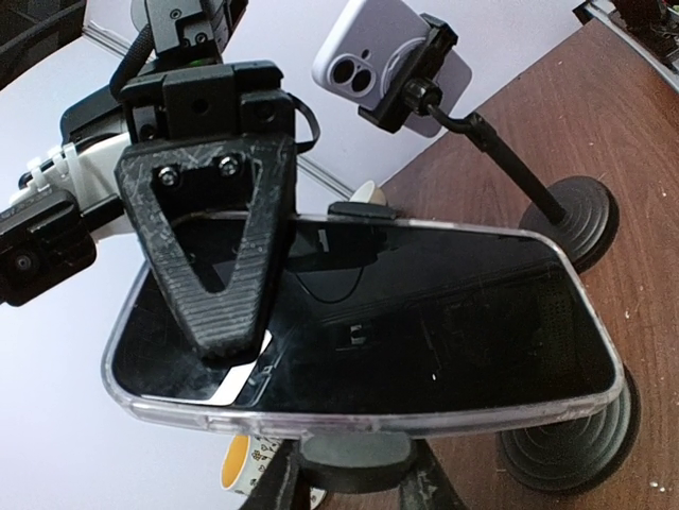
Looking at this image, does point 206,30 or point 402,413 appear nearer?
point 402,413

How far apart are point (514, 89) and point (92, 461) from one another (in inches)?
37.27

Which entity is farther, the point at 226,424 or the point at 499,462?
the point at 499,462

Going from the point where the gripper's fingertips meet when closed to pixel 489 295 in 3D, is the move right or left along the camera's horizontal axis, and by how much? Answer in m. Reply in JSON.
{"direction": "right", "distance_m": 0.043}

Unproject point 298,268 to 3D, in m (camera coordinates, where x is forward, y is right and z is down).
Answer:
(0.105, -0.015, 0.001)

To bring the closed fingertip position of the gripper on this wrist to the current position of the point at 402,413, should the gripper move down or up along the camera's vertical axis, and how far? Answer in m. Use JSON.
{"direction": "up", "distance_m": 0.019}

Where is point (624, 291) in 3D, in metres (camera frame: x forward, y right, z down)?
(0.219, 0.213, 0.020)

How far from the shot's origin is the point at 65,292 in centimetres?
50.1

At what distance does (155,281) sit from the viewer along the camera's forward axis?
96 mm

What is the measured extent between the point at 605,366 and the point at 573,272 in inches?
1.57

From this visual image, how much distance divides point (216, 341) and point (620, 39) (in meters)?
0.577

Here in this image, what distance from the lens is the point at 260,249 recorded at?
0.097 meters

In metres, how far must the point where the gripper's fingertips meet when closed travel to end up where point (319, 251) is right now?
0.061

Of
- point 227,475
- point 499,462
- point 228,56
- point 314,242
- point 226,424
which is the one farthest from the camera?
point 228,56

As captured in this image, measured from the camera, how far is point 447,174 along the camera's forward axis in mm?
577

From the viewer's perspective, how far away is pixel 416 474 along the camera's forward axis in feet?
0.230

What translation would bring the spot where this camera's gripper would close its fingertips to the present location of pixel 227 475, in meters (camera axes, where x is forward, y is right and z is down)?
(0.290, -0.154, 0.213)

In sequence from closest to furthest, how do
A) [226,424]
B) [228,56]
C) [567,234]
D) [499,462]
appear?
[226,424] → [499,462] → [567,234] → [228,56]

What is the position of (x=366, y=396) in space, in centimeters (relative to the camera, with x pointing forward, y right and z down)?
(7.8, 0.4, 3.0)

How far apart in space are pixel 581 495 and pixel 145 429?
1.998ft

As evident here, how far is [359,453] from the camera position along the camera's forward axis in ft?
0.228

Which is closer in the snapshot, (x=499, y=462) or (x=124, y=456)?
(x=499, y=462)

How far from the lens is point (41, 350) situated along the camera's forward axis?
0.441m

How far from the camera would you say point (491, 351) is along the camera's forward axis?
0.298ft

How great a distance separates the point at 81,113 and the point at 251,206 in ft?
0.546

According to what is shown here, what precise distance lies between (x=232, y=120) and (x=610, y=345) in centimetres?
15.1

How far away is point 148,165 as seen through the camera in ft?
0.344
